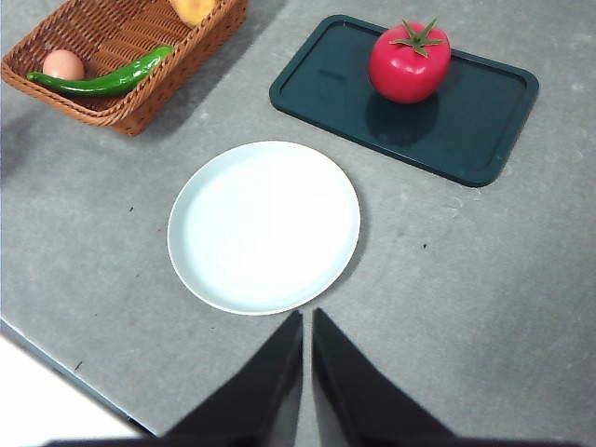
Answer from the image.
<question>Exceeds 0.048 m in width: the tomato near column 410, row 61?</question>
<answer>yes</answer>
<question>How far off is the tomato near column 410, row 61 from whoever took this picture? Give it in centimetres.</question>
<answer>approx. 41.3 cm</answer>
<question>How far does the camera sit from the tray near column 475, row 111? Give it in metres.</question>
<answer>approx. 0.452 m</answer>
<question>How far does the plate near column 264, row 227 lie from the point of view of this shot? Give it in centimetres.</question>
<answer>approx. 41.3 cm</answer>
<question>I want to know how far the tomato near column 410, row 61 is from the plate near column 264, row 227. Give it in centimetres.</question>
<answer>approx. 21.6 cm</answer>
